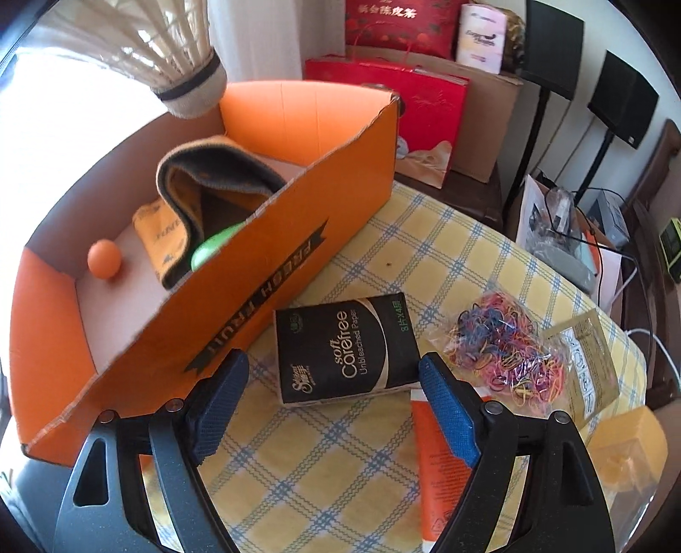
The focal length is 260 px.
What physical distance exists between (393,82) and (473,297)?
1.377 feet

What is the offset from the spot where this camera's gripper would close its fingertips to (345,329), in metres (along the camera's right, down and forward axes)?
(0.005, -0.013, 0.002)

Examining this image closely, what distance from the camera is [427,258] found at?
0.611ft

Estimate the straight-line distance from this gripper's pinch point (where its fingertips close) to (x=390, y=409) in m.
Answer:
0.047

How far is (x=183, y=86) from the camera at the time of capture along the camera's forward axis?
0.190 feet

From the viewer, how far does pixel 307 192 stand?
0.100m

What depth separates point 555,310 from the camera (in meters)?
0.155

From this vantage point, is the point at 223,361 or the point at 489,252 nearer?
the point at 223,361

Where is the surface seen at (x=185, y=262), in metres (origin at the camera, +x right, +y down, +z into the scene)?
(-0.113, -0.015, 0.176)

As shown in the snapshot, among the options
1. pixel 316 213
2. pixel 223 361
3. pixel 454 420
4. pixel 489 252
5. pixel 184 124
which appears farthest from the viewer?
pixel 184 124

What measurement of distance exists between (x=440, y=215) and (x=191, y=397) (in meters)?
0.217

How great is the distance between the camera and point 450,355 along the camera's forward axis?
0.146m

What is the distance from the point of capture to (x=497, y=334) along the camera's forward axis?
138mm

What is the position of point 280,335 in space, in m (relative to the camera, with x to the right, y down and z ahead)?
(-0.027, 0.027, 0.132)

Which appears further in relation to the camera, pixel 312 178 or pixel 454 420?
pixel 312 178

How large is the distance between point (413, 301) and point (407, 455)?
0.098 m

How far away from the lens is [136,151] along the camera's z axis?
0.665 feet

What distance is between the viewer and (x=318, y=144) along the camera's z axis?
8.45 inches

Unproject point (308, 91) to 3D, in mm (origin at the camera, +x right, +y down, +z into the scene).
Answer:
(-21, -161, 177)

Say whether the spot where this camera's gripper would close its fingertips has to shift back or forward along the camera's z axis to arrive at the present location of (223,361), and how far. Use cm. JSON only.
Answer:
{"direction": "back", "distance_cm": 3.4}

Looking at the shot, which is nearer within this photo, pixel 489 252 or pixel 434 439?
pixel 434 439

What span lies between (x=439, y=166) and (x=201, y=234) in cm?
46.5

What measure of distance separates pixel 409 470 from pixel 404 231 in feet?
0.556

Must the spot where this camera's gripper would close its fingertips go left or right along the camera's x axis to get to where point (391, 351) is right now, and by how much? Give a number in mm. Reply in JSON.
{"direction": "right", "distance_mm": 28}

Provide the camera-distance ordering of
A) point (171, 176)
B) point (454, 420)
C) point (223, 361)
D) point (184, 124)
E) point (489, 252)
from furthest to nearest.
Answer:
point (184, 124), point (489, 252), point (171, 176), point (223, 361), point (454, 420)

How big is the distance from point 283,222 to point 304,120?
162 millimetres

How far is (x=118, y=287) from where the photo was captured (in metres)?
0.186
